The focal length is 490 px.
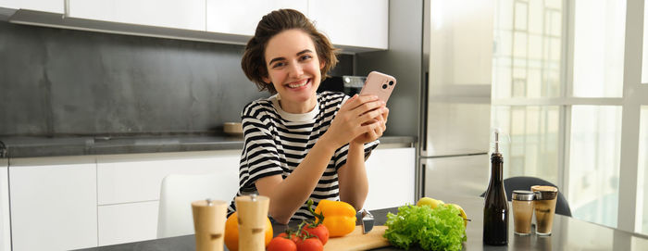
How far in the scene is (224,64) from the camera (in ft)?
9.39

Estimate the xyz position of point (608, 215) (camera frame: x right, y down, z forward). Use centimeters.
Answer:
(184, 58, 314)

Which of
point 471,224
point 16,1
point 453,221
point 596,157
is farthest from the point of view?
point 596,157

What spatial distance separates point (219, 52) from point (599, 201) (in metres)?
2.62

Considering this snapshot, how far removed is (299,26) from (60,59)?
161 centimetres

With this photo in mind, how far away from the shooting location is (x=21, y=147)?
1.83m

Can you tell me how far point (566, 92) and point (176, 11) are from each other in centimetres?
262

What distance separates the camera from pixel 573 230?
3.65 feet

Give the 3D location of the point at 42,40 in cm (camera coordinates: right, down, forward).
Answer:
(-137, -41, 237)

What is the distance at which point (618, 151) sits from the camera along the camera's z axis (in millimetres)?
3062

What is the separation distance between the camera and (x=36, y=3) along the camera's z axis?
2.04 metres

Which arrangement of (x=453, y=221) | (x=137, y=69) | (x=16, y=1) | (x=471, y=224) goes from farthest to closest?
(x=137, y=69) → (x=16, y=1) → (x=471, y=224) → (x=453, y=221)

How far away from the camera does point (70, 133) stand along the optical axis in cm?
244

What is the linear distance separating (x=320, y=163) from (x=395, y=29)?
81.2 inches

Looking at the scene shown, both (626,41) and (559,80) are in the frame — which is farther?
(559,80)

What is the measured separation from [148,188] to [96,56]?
0.85 meters

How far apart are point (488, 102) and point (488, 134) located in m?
0.22

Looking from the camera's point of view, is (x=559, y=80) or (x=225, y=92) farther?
(x=559, y=80)

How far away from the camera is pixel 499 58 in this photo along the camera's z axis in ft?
11.3

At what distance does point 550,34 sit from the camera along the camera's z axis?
340 centimetres

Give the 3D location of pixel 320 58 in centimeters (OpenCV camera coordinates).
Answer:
(-1, -20, 146)

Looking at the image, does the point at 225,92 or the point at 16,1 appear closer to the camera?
the point at 16,1

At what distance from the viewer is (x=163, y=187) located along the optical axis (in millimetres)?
1353
